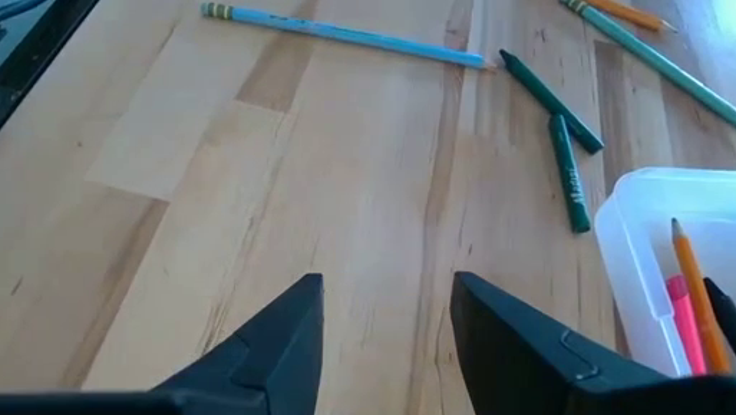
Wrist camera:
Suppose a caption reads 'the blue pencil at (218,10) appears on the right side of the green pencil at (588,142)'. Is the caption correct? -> No
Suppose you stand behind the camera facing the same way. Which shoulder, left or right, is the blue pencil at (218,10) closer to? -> Left
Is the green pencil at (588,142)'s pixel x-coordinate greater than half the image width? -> Yes
